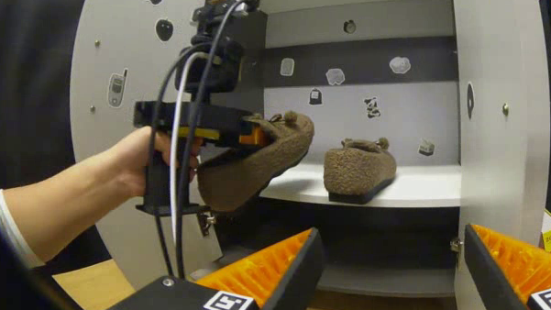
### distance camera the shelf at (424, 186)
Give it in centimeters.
about 44.9 cm

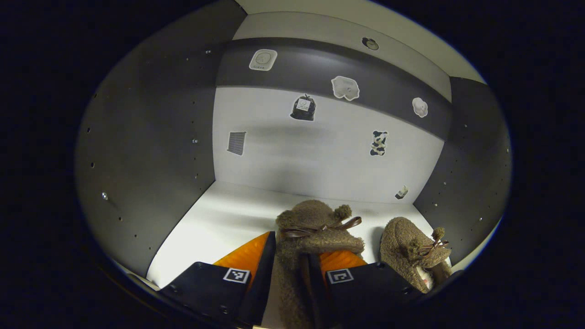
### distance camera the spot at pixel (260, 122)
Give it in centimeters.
about 34.3 cm

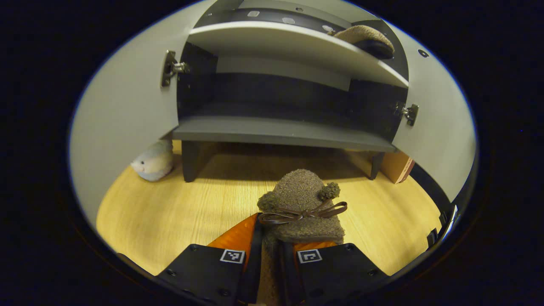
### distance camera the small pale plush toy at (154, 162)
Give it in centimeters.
about 19.7 cm

